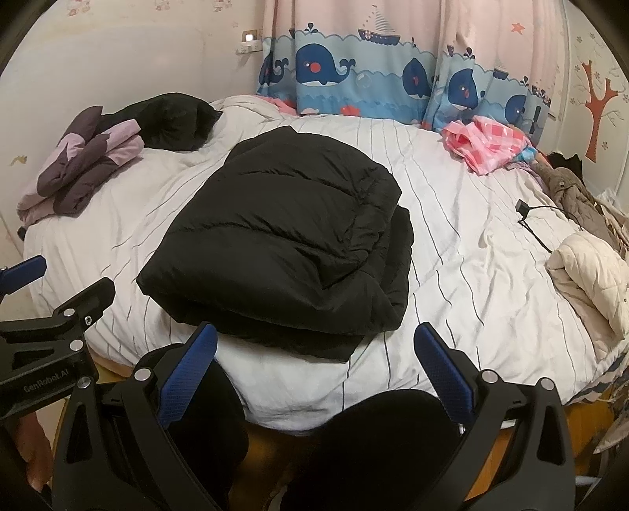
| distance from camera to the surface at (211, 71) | 42 inches |
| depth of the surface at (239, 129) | 35 inches |
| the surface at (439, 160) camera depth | 29 inches |
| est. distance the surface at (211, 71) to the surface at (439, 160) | 54 inches |
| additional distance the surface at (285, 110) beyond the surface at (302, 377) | 32 inches |
